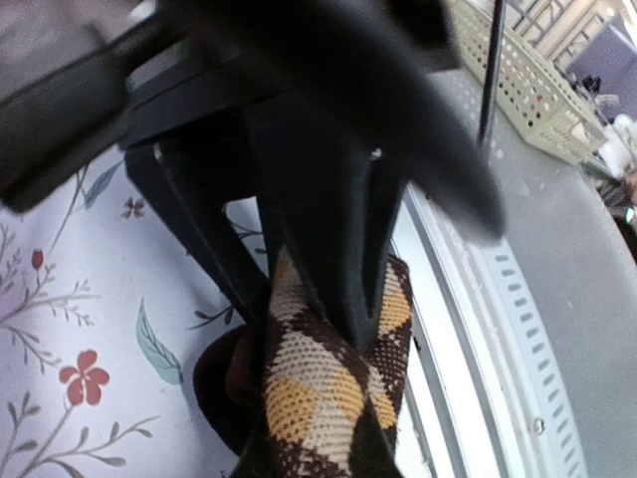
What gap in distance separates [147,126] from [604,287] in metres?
0.415

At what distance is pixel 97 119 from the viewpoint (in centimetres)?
3.1

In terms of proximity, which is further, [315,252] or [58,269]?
[58,269]

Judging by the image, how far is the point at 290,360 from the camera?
0.076 metres

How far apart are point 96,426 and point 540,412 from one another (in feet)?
0.709

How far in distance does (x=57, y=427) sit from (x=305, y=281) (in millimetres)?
94

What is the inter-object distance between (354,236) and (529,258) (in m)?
0.215

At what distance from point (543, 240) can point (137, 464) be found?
309mm

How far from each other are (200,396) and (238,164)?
0.072 metres

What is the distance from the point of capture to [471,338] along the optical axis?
0.159m

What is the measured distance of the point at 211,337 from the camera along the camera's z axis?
0.112 m

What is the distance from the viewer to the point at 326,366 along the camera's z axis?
0.246 ft

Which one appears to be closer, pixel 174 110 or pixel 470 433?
pixel 174 110

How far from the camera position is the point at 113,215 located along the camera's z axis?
0.391ft

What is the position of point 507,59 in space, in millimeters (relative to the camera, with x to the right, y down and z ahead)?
(259, -236, 367)

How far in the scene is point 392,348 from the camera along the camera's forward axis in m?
0.104

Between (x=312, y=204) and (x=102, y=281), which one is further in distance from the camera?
(x=102, y=281)

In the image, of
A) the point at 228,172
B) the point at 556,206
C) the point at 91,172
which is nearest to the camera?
the point at 228,172

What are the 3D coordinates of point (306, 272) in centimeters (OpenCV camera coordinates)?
(-0.2, 0.8, 7.5)

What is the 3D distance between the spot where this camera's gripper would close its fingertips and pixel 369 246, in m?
0.051

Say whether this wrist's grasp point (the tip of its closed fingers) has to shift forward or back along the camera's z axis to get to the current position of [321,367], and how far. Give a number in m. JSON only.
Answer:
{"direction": "back", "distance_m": 0.019}

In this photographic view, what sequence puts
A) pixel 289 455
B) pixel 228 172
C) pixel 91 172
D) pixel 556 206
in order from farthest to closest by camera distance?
pixel 556 206 > pixel 91 172 > pixel 228 172 > pixel 289 455

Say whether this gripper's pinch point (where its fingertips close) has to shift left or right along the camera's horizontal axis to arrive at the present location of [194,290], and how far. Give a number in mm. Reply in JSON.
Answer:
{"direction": "left", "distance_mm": 45}

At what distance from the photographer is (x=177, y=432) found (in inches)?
3.55

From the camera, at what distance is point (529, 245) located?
0.754ft

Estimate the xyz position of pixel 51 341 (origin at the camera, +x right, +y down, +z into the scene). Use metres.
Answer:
(-0.089, 0.036, 0.086)

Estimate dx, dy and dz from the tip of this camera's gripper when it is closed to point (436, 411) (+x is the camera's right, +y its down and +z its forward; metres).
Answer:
(0.053, 0.026, 0.036)
